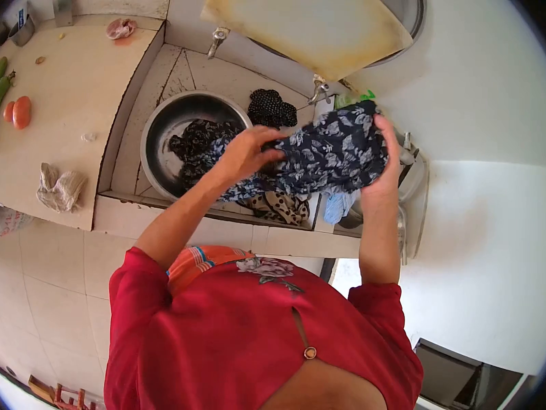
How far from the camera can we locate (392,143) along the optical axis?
9.06 inches

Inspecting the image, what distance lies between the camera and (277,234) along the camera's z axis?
0.659 metres

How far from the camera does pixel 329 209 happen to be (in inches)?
27.63

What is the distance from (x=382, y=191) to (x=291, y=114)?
1.843 feet

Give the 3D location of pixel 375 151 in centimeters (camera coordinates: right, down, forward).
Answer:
(12.5, -6.5, 22.7)

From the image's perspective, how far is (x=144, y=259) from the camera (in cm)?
24.6

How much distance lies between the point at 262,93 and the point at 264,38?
30.0 centimetres

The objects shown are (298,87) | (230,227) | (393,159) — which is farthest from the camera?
(298,87)

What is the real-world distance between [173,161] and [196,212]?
391mm

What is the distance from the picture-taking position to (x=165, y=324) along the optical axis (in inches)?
6.44

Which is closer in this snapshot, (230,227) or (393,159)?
(393,159)

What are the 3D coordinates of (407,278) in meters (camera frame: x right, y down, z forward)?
(0.853, 0.455, 1.064)

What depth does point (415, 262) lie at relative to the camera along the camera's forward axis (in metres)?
1.089

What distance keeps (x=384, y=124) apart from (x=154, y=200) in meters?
0.611

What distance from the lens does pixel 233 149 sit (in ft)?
1.098

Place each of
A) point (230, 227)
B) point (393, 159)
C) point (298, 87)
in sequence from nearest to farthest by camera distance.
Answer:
point (393, 159) → point (230, 227) → point (298, 87)

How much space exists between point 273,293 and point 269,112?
0.632 m

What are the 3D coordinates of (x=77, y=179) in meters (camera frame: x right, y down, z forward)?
(-0.453, -0.061, 0.324)

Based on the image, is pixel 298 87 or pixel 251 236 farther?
pixel 298 87

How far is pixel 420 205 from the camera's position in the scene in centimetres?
110.5

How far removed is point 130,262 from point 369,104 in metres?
0.384

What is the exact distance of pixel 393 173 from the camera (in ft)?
0.795
